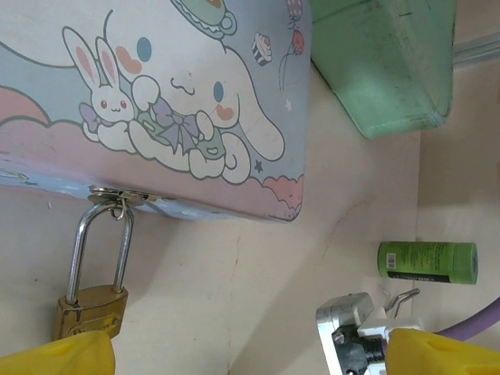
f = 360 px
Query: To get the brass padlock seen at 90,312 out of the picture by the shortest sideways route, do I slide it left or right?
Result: Left.
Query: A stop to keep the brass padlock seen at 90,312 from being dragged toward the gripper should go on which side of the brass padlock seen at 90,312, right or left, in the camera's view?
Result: Right.
